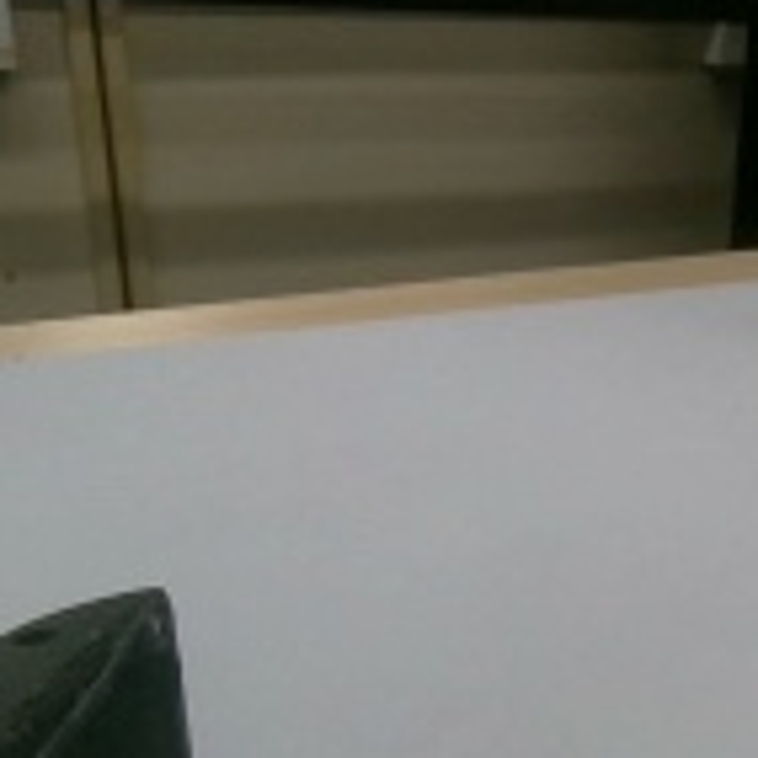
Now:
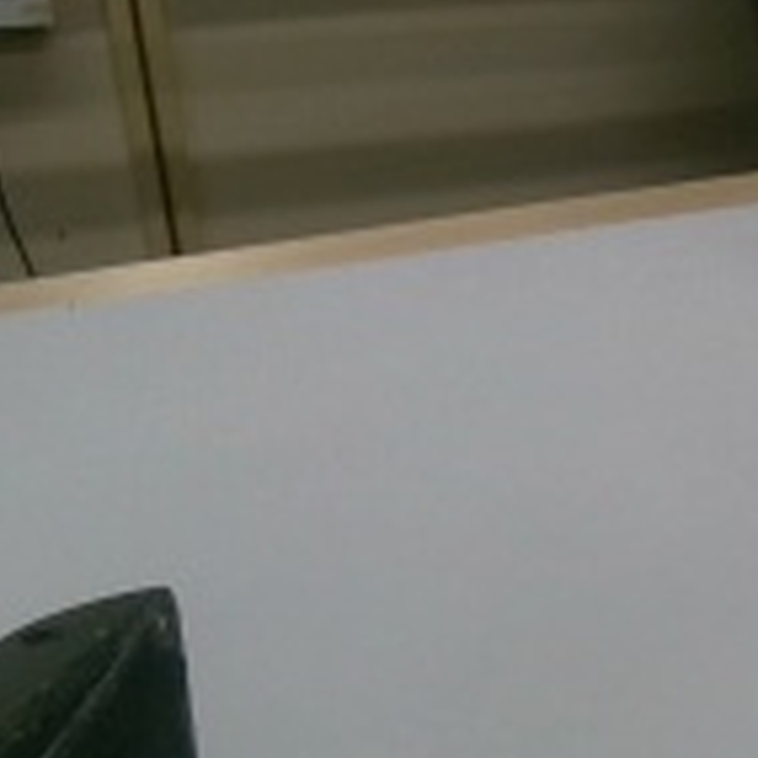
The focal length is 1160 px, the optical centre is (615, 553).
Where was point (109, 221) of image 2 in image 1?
[59, 266]
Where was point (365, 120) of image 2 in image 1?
[325, 179]
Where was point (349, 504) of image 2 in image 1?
[295, 570]
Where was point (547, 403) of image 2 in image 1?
[496, 476]
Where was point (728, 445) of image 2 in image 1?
[673, 525]
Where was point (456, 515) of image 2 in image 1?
[402, 585]
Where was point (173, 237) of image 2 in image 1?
[126, 289]
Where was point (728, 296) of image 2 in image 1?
[677, 376]
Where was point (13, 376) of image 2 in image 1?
out of view
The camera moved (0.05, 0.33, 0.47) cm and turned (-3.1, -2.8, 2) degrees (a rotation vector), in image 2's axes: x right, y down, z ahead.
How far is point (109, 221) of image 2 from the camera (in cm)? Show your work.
Same point in image 1: (59, 266)
Lens distortion: small
Corrected for the turn = (59, 266) rotated by (3.1, 2.8, -2) degrees = (109, 224)
Disparity in y = 224 - 221 = 3 px, too small to triangulate
Estimated depth ≈ 140.6 cm
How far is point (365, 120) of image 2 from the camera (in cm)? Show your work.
Same point in image 1: (325, 179)
Lens distortion: small
Corrected for the turn = (325, 179) rotated by (3.1, 2.8, -2) degrees = (366, 123)
Disparity in y = 123 - 120 = 3 px, too small to triangulate
Estimated depth ≈ 153.1 cm
